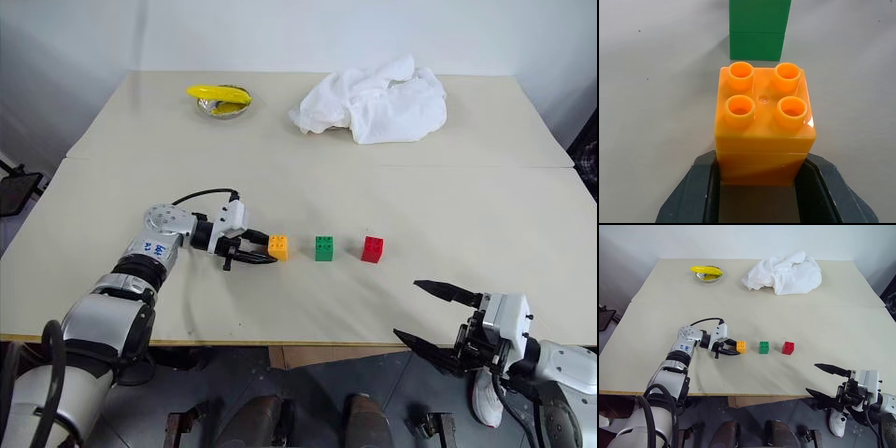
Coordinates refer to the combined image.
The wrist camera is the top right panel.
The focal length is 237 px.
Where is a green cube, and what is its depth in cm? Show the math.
Pixel: (760, 24)
Edges: (729, 30), (785, 30)
Size in pixels = 785 − 729 = 56 px
Real size ≈ 3.2 cm
Distance from the camera = focal length × real size / size in pixels = 237 × 3.2 / 56 = 13.5 cm
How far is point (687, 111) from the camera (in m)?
0.12
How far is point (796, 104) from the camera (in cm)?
7.8
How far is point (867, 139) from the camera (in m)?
0.11
